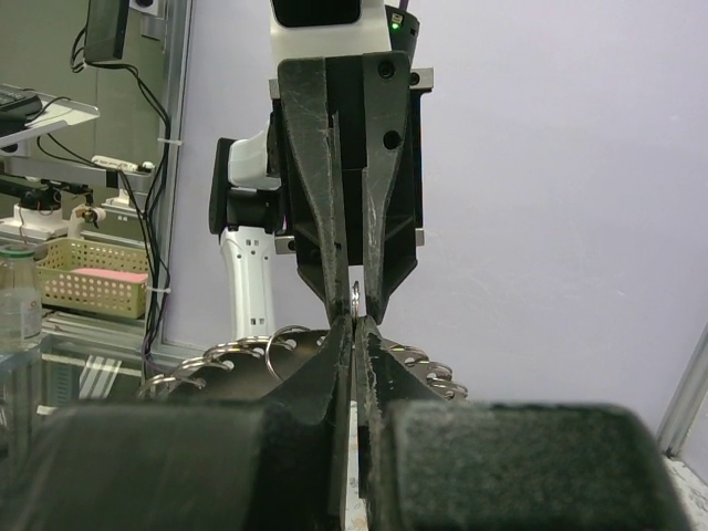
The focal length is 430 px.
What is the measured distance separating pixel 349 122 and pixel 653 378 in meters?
0.891

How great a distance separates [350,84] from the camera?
7.58 inches

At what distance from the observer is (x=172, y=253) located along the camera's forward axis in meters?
0.771

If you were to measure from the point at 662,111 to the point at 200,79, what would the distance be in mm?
749

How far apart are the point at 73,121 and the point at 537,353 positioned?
0.817 meters

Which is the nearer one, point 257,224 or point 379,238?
point 379,238

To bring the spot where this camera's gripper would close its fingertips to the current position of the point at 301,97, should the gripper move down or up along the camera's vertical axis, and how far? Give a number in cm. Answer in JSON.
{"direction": "up", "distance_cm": 9.5}

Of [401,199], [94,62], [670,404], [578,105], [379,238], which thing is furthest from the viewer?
[670,404]

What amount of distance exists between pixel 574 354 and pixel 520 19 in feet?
1.930

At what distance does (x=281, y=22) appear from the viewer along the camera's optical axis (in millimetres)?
200

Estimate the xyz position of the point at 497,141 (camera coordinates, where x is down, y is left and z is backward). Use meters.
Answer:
(-0.214, -0.230, -0.713)

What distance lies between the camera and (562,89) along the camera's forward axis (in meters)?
0.690

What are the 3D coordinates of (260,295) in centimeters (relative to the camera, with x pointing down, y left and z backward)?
(3.0, 11.7, -52.0)

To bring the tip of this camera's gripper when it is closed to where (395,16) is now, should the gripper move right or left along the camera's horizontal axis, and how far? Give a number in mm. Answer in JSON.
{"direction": "right", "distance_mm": 23}

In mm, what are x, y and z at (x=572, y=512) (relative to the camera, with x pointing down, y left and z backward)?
(17, -15, -29)

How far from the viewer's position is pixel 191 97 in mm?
702

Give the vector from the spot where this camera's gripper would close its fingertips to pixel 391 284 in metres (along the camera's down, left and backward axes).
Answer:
(-0.012, -0.016, -0.047)

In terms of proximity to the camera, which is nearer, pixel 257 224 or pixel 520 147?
pixel 257 224

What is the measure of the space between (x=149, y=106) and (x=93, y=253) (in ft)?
1.715

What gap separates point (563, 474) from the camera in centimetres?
3.1

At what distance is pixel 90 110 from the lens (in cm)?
55.4

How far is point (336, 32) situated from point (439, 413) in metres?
0.210

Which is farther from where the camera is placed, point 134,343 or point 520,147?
point 134,343

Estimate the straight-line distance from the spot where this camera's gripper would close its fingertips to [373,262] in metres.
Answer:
0.025

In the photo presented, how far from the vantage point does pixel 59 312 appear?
845 mm

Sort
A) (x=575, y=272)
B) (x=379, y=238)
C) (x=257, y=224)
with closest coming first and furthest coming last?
(x=379, y=238)
(x=257, y=224)
(x=575, y=272)

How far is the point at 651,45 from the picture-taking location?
2.199ft
